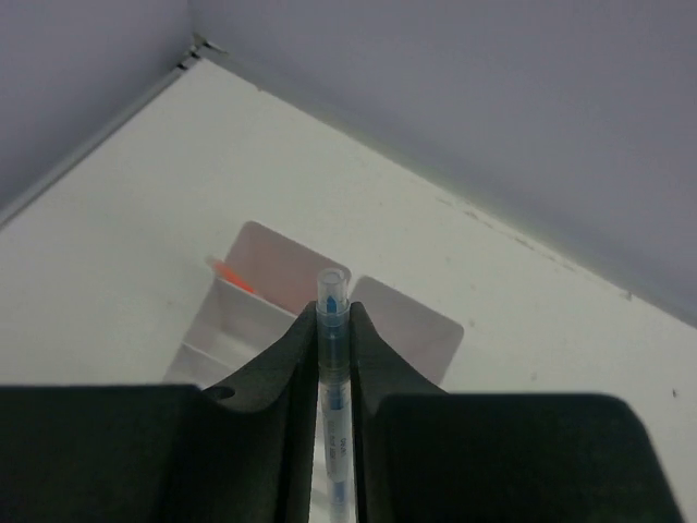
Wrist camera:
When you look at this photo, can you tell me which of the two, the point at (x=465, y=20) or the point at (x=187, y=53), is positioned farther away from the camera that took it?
the point at (x=187, y=53)

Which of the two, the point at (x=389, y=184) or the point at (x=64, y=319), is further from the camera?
the point at (x=389, y=184)

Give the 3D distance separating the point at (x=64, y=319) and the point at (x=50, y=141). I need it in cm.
21.7 cm

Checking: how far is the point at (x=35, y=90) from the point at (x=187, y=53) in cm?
22.6 cm

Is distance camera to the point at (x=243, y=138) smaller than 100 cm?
yes

